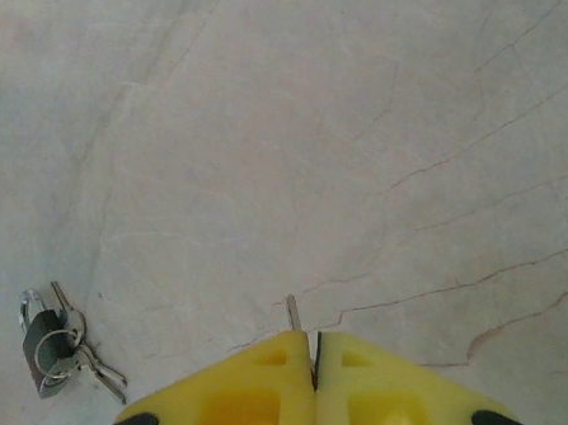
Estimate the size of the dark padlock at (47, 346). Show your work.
True size ≈ 4.7 cm
Edges: (41, 297), (54, 394)
Apparent size = √((54 − 41)² + (394 − 297)²) = 98 px
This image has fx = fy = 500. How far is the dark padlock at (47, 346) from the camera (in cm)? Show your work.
Depth = focal length × true size ÷ apparent size = 500 × 4.7 ÷ 98 = 24.0 cm
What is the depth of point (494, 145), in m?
0.104
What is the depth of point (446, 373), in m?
0.112
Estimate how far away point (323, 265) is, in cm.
13.5
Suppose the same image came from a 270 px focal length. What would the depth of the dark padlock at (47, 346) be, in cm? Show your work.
Depth = focal length × true size ÷ apparent size = 270 × 4.7 ÷ 98 = 12.9 cm
